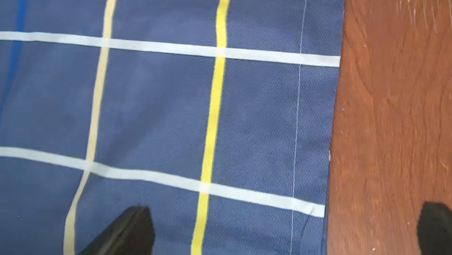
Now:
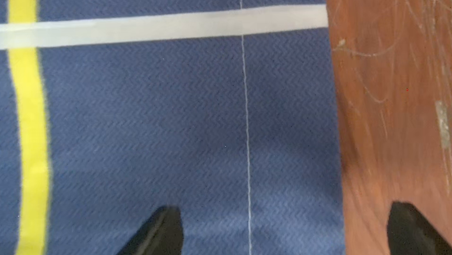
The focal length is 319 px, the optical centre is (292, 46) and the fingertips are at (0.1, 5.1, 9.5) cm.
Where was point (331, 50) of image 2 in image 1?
out of view
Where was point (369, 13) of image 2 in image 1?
out of view
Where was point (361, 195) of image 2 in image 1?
[355, 5]
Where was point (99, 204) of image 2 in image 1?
out of view
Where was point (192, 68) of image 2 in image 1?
out of view
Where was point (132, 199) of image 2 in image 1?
out of view
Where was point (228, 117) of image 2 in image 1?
out of view
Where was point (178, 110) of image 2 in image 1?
out of view
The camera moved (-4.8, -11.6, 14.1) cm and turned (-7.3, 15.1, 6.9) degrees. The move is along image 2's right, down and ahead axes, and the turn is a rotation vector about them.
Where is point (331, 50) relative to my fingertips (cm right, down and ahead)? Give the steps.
Match in image 1: out of view, so can't triangulate
Estimated depth ≈ 11.5 cm
Right of the camera = (x - centre x) × depth / focal length = (331 - 292) × 11.5 / 319 = 1.4 cm
Down from the camera = (y - centre y) × depth / focal length = (50 - 46) × 11.5 / 319 = 0.1 cm
Offset = (right, down, depth) - fingertips = (1.4, 0.1, 11.5) - (0.1, 5.1, 9.5) = (1.3, -5.0, 2.0) cm
Between the fingers? no
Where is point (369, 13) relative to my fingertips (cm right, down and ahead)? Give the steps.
Match in image 1: out of view, so can't triangulate
Estimated depth ≈ 11.6 cm
Right of the camera = (x - centre x) × depth / focal length = (369 - 292) × 11.6 / 319 = 2.8 cm
Down from the camera = (y - centre y) × depth / focal length = (13 - 46) × 11.6 / 319 = -1.2 cm
Offset = (right, down, depth) - fingertips = (2.8, -1.2, 11.6) - (0.1, 5.1, 9.5) = (2.7, -6.3, 2.1) cm
Between the fingers? no
